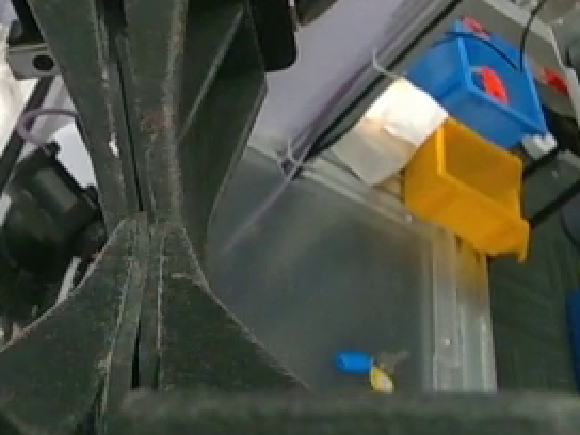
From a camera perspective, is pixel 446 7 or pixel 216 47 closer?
pixel 216 47

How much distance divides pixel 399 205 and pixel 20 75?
2.916ft

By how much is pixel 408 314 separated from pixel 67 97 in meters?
0.456

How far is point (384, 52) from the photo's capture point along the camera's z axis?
0.877 metres

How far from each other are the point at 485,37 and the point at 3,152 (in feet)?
2.468

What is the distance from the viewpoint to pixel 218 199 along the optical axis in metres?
0.191

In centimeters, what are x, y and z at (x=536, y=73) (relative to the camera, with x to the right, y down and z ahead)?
(41.4, -24.6, 145.3)

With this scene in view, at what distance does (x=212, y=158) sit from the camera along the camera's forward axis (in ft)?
0.635

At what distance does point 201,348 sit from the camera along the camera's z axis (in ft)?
0.295

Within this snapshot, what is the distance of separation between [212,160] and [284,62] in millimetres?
40

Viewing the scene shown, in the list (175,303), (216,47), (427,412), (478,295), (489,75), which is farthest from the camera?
(489,75)

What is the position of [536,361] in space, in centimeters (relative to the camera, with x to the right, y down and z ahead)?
(66.2, 38.5, 241.0)

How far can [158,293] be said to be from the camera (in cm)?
10.8

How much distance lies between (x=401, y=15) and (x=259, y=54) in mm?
676

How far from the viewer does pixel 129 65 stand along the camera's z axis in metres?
0.161

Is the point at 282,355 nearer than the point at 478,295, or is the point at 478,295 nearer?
the point at 282,355

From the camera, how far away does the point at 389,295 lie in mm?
986

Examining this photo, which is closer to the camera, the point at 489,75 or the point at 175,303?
the point at 175,303

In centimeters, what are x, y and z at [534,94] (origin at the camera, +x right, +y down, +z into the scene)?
(34.0, -17.4, 120.9)

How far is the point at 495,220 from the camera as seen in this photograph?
1088 mm

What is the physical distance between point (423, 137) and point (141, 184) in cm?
90.8

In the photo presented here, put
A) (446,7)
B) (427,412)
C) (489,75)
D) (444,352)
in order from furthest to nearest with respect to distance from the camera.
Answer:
(489,75) → (444,352) → (446,7) → (427,412)

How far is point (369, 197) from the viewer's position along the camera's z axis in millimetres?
1063
